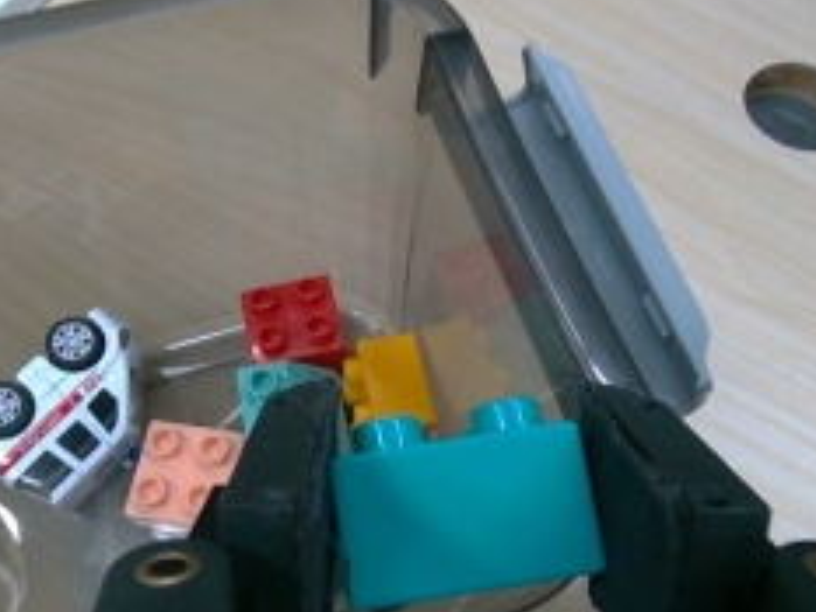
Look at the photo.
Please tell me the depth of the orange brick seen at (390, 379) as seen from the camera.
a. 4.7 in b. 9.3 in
b
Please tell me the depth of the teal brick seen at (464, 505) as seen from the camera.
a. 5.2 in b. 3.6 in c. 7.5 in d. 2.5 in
b
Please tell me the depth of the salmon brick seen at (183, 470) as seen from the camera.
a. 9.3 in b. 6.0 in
a
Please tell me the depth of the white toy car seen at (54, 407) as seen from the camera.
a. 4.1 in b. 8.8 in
b
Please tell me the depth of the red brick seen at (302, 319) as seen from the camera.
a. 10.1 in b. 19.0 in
a
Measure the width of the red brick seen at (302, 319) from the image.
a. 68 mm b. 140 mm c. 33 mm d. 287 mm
c
